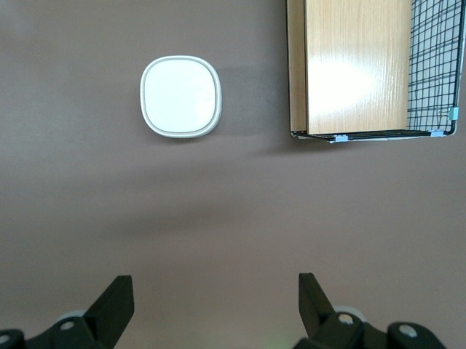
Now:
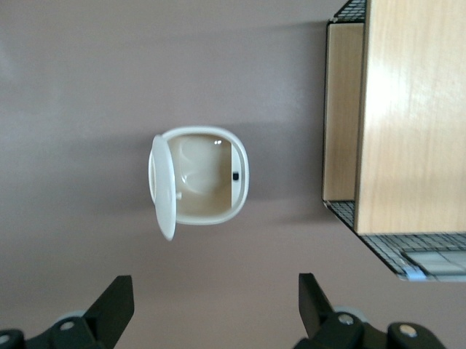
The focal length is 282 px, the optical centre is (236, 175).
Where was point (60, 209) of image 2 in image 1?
[64, 149]
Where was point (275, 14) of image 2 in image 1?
out of view
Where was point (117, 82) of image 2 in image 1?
[113, 35]
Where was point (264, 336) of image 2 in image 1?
[246, 261]
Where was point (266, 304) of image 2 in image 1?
[246, 231]
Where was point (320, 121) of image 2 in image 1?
[285, 63]
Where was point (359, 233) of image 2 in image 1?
[309, 131]
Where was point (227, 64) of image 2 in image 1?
[205, 17]
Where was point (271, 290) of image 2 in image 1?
[250, 218]
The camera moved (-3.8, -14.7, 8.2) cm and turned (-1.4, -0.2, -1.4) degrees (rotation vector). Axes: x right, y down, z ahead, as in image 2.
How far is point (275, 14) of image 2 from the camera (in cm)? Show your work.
Same point in image 1: out of view, so can't triangulate
Estimated depth: about 45.5 cm
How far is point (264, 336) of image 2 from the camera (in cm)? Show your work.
Same point in image 1: (246, 261)
Lens distortion: small
Without the rotation = (246, 261) rotated by (1.4, 0.2, 1.4) degrees = (245, 254)
Shift in y = 254 - 336 = -82 px
Pixels from centre = 254 - 175 = 79 px
Depth = (focal length * move down - pixels from centre * move ahead) / shift = (282 * (-14.7) - 79 * 8.2) / (-82) = (-4145.4 - 647.8) / (-82) = -4793.2 / (-82) = 58.5 cm
